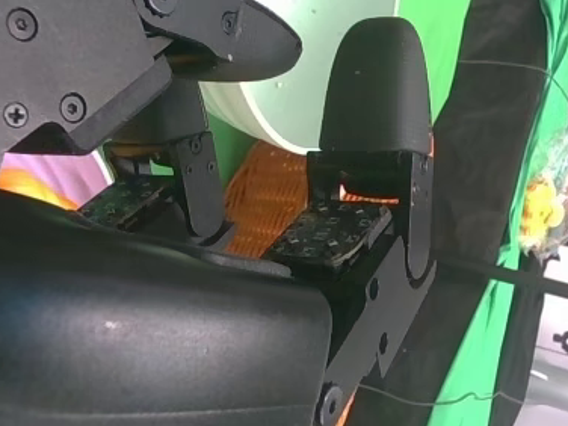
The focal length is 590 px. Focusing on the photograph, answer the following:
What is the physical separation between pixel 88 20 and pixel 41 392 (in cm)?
6.3

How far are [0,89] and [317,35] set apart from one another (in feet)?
0.98

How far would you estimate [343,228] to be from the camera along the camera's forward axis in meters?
0.14

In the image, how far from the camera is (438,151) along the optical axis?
1.06m

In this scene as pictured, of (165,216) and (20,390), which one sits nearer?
(20,390)

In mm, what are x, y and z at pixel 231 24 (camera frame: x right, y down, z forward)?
(-12, -43, 133)

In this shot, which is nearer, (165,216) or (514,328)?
(165,216)

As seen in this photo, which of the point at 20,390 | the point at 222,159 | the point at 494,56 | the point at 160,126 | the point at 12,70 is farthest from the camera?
the point at 494,56

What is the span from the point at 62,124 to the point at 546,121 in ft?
3.75

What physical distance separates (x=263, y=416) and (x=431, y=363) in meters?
0.87

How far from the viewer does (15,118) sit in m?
0.09

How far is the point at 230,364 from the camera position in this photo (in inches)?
3.34

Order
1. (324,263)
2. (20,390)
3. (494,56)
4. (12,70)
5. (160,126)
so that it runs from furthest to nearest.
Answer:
(494,56) → (160,126) → (324,263) → (12,70) → (20,390)

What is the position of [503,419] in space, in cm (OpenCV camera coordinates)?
(45.3, 42.4, 120.4)

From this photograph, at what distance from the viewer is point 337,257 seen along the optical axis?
0.13m

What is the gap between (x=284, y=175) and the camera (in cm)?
37.6

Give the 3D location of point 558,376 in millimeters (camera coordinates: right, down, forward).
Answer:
(740, 443, 1557)

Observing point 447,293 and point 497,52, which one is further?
point 497,52

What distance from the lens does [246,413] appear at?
8.9 centimetres

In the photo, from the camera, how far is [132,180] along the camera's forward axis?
0.18 meters

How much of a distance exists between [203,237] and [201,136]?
31 millimetres

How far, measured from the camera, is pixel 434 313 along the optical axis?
0.93 metres

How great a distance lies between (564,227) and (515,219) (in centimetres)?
17.7
